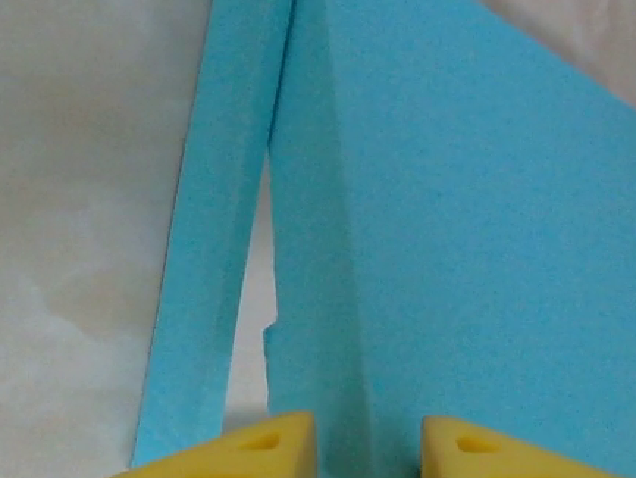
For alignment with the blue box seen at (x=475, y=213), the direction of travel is right.
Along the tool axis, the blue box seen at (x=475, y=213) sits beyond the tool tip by 5 cm.
